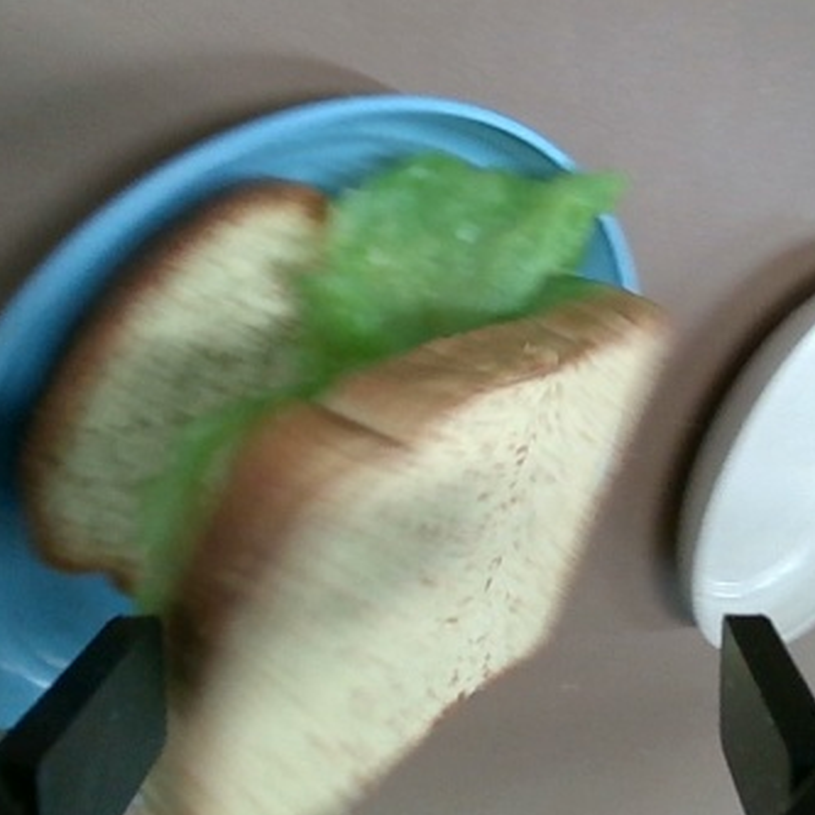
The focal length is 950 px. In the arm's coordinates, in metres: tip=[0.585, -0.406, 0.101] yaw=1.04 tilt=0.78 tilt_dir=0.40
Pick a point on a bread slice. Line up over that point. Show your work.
Bread slice: at (194, 329)
Where the gripper would land: (399, 586)
Gap right in the picture ~ -0.005 m
Gap up in the picture ~ 0.023 m
Picture right, in the arm's axes = (cos(yaw), sin(yaw)) = (cos(1.04), sin(1.04)) = (0.506, 0.862)
Picture up, in the arm's axes = (-sin(yaw), cos(yaw)) = (-0.862, 0.506)
Move = gap right * picture right + gap up * picture up = -0.005 * (0.506, 0.862) + 0.023 * (-0.862, 0.506) = (-0.022, 0.007) m
Target = tip + move = (0.585, -0.406) + (-0.022, 0.007) = (0.563, -0.399) m
Length of the move = sqrt((-0.022)**2 + 0.007**2) = 0.023 m
Already lined up (within 0.02 m)? 0.023 >= 0.02, so no
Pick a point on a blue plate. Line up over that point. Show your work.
Blue plate: at (3, 620)
Where the gripper would land: (399, 586)
Gap right in the picture ~ -0.060 m
Gap up in the picture ~ -0.036 m
Picture right, in the arm's axes = (cos(yaw), sin(yaw)) = (cos(1.04), sin(1.04)) = (0.506, 0.862)
Picture up, in the arm's axes = (-sin(yaw), cos(yaw)) = (-0.862, 0.506)
Move = gap right * picture right + gap up * picture up = -0.060 * (0.506, 0.862) + (-0.036) * (-0.862, 0.506) = (0.001, -0.070) m
Target = tip + move = (0.585, -0.406) + (0.001, -0.070) = (0.586, -0.476) m
Length of the move = sqrt(0.001**2 + (-0.070)**2) = 0.070 m
Already lined up (within 0.02 m)? 0.070 >= 0.02, so no
